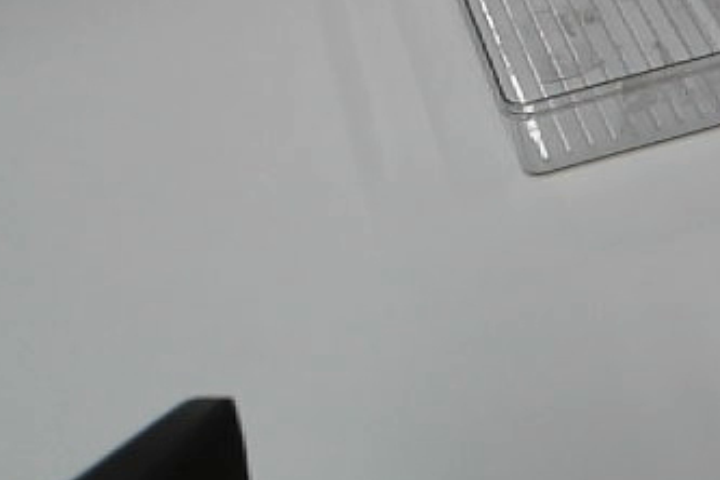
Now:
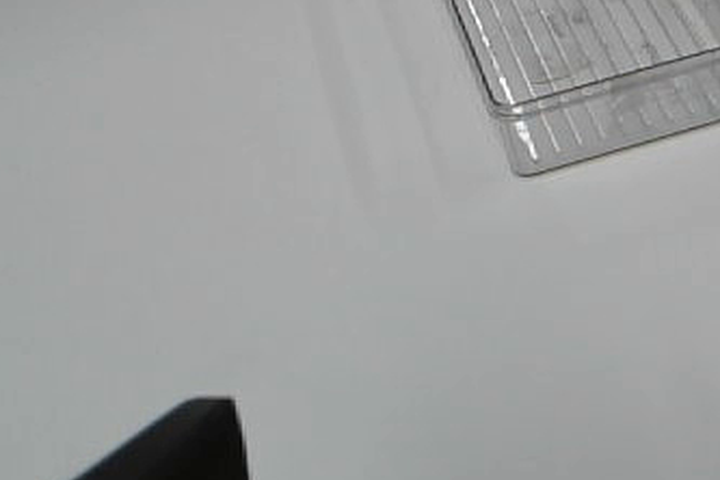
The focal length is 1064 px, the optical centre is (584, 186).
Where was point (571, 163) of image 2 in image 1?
[582, 162]
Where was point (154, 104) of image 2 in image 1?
[165, 98]
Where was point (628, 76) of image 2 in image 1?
[639, 77]
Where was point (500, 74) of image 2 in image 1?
[511, 72]
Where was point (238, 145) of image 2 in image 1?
[249, 140]
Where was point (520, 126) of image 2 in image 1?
[530, 125]
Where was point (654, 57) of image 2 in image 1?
[665, 57]
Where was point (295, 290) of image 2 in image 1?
[303, 286]
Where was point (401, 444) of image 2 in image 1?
[408, 441]
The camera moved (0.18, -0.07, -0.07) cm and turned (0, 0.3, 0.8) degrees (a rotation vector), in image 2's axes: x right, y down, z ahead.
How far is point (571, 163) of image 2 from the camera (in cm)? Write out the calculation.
In image 1: (582, 162)
Lens distortion: small
With the camera's turn undone = (582, 162) rotated by (0, -0.3, -0.8) degrees = (576, 162)
Parallax in x = 576 − 571 = 5 px, too small to triangulate
Estimated depth ≈ 48.0 cm
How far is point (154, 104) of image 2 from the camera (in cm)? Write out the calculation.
In image 1: (165, 98)
Lens distortion: small
With the camera's turn undone = (165, 98) rotated by (0, -0.3, -0.8) degrees = (157, 104)
Parallax in x = 157 − 154 = 3 px, too small to triangulate
Estimated depth ≈ 51.7 cm
